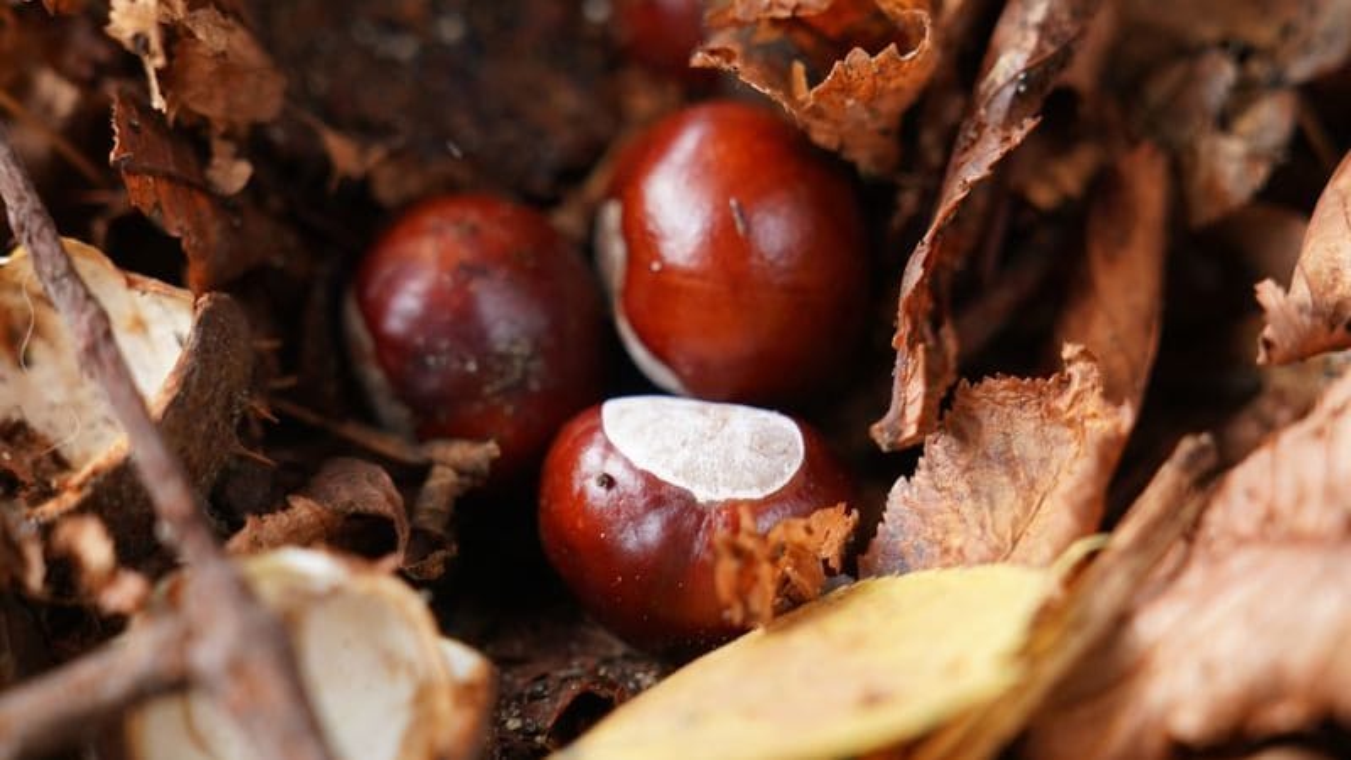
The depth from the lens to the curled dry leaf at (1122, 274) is 22 centimeters.
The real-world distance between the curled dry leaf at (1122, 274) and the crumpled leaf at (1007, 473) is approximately 4 centimeters.
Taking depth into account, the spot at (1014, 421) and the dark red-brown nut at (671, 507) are 4 centimeters apart.
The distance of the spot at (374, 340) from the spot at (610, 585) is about 4 centimeters.
